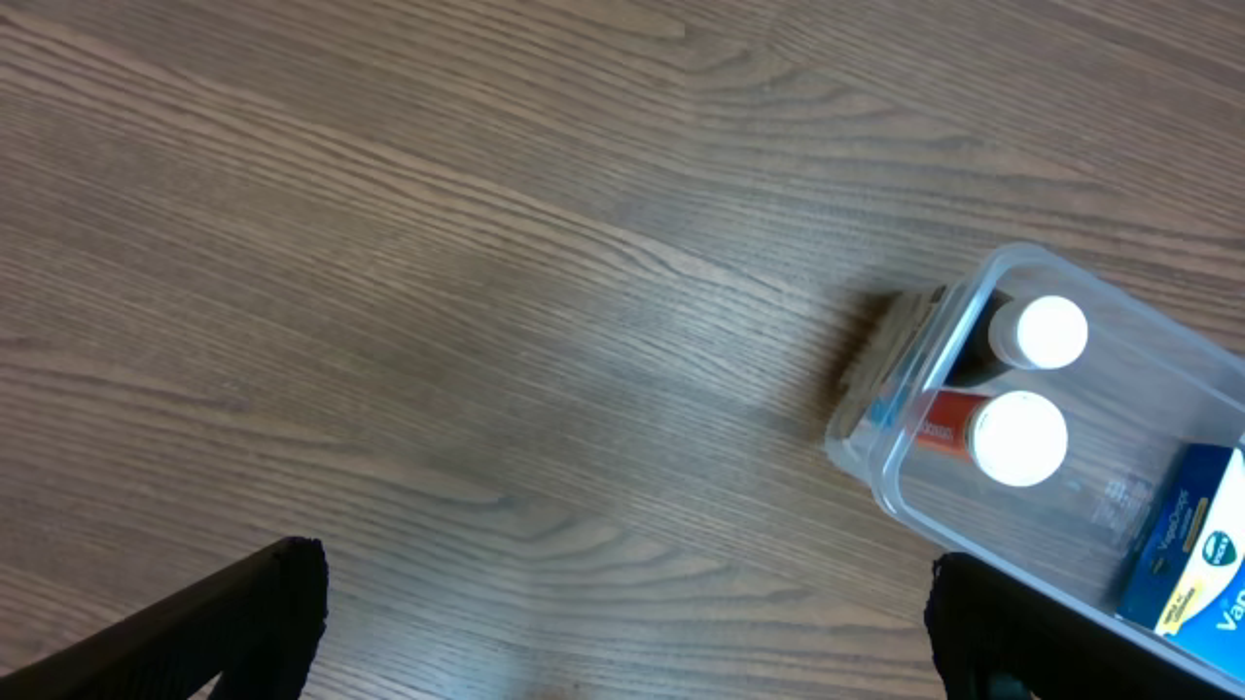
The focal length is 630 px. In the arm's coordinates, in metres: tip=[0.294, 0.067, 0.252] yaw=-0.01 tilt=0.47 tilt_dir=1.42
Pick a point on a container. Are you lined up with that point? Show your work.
Container: pixel (1148, 395)
Going straight down, the gripper lands at: (589, 413)
Gap right in the image ≈ 0.336 m
Gap up in the image ≈ 0.013 m
Image right, in the arm's axes = (cos(yaw), sin(yaw)) = (cos(-0.01), sin(-0.01)) = (1.000, -0.010)
Image up, in the arm's axes = (-sin(yaw), cos(yaw)) = (0.010, 1.000)
Move = gap right × image right + gap up × image up = 0.336 × (1.000, -0.010) + 0.013 × (0.010, 1.000) = (0.336, 0.010) m
Target = tip + move = (0.294, 0.067) + (0.336, 0.010) = (0.630, 0.077) m
Distance to move = √(0.336² + 0.010²) = 0.336 m
Lined up (within 0.02 m)? 0.336 ≥ 0.02, so no
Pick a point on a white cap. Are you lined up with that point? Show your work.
White cap: pixel (1018, 428)
Going straight down, the gripper lands at: (589, 413)
Gap right in the image ≈ 0.150 m
Gap up in the image ≈ 0.008 m (measured in the arm's xy plane; from this camera angle, the point appears below the landing spot)
Image right, in the arm's axes = (cos(yaw), sin(yaw)) = (cos(-0.01), sin(-0.01)) = (1.000, -0.010)
Image up, in the arm's axes = (-sin(yaw), cos(yaw)) = (0.010, 1.000)
Move = gap right × image right + gap up × image up = 0.150 × (1.000, -0.010) + 0.008 × (0.010, 1.000) = (0.150, 0.007) m
Target = tip + move = (0.294, 0.067) + (0.150, 0.007) = (0.444, 0.074) m
Distance to move = √(0.150² + 0.007²) = 0.150 m
Lined up (within 0.02 m)? 0.150 ≥ 0.02, so no
